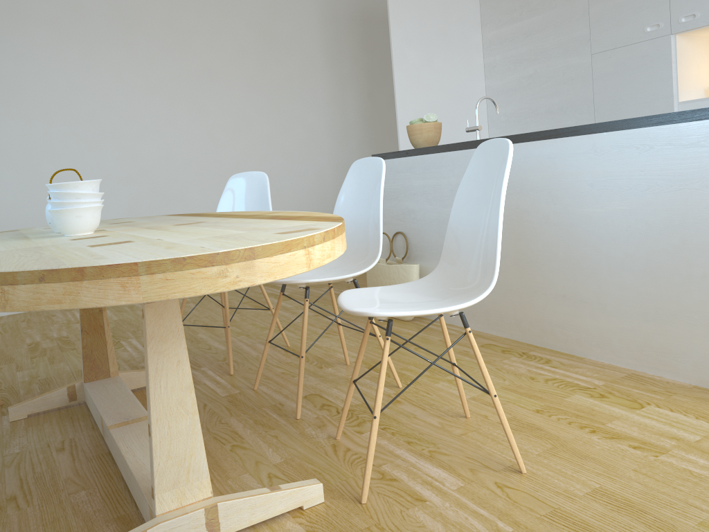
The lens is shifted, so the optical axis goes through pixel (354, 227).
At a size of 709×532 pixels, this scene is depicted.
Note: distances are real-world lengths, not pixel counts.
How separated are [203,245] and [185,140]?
4516 mm

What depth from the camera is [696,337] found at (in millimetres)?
2115

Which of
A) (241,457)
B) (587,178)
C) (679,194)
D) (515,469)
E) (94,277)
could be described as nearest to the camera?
(94,277)

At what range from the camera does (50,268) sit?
3.13 ft

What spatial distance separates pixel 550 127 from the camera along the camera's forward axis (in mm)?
4802

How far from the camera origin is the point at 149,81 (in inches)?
205

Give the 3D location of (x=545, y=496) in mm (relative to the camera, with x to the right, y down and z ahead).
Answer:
(474, 666, 1517)

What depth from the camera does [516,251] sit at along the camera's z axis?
2.80m

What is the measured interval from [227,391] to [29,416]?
0.77 metres

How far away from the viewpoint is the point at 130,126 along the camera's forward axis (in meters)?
5.15

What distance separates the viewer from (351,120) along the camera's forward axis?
624cm

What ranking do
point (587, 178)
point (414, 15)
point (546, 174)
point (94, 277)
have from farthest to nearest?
1. point (414, 15)
2. point (546, 174)
3. point (587, 178)
4. point (94, 277)

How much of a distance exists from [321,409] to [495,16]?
4040 millimetres

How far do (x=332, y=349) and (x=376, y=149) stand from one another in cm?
371

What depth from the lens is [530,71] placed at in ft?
16.1

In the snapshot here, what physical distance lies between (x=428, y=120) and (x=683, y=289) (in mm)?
1711

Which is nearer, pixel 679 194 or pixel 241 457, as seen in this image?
pixel 241 457

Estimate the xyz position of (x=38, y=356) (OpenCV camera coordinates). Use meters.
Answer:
(-1.73, 0.71, 3.36)

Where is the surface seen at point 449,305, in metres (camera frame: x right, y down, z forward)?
(0.25, 0.21, 1.64)

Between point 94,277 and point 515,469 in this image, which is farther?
point 515,469

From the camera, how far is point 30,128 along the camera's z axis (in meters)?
4.77

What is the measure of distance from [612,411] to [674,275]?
55 cm

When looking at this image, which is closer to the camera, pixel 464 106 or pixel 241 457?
pixel 241 457
